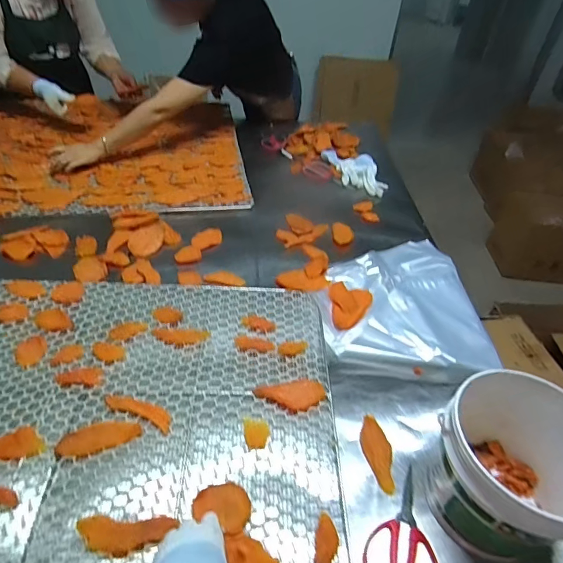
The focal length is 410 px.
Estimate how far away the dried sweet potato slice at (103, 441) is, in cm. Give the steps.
Endpoints: (54, 452), (140, 424)
Actual span ≈ 13.8 cm
Span in pixels = sqrt((140 - 54)^2 + (452 - 424)^2) = 90 px
Depth = focal length * actual span / span in pixels = 410 * 13.8 / 90 = 62.9 cm
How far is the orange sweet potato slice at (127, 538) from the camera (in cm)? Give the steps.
Endpoints: (76, 524), (178, 524)
Actual span ≈ 13.6 cm
Span in pixels = 178 - 76 = 102 px
Depth = focal length * actual span / span in pixels = 410 * 13.6 / 102 = 54.7 cm
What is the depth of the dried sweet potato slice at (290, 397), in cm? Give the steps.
Endpoints: (255, 397), (323, 386)
Actual span ≈ 11.7 cm
Span in pixels = sqrt((323 - 255)^2 + (397 - 386)^2) = 69 px
Depth = focal length * actual span / span in pixels = 410 * 11.7 / 69 = 69.5 cm
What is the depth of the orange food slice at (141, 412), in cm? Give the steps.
Endpoints: (106, 396), (170, 426)
Actual span ≈ 11.5 cm
Span in pixels = sqrt((170 - 106)^2 + (426 - 396)^2) = 71 px
Depth = focal length * actual span / span in pixels = 410 * 11.5 / 71 = 66.4 cm
